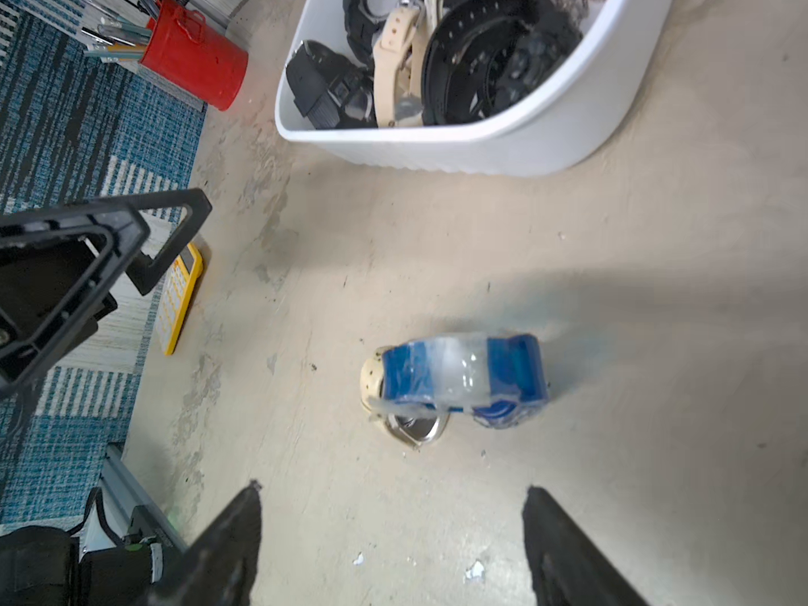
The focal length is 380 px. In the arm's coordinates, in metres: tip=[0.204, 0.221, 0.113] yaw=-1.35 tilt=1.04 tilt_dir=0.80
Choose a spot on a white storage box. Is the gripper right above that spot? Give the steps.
White storage box: at (548, 132)
Where the gripper would land: (557, 487)
Offset right in the picture ≈ 0.033 m (measured in the arm's xy plane; from this camera angle, the point appears left of the landing spot)
Offset up in the picture ≈ 0.125 m
Picture right, in the arm's axes = (cos(yaw), sin(yaw)) = (cos(-1.35), sin(-1.35)) = (0.219, -0.976)
Picture up, in the arm's axes = (-sin(yaw), cos(yaw)) = (0.976, 0.219)
Move = offset right × picture right + offset up × picture up = 0.033 × (0.219, -0.976) + 0.125 × (0.976, 0.219) = (0.129, -0.005) m
Target = tip + move = (0.204, 0.221) + (0.129, -0.005) = (0.333, 0.216) m
Distance to move = √(0.129² + (-0.005)²) = 0.129 m
Lined up (within 0.02 m)? 0.129 ≥ 0.02, so no
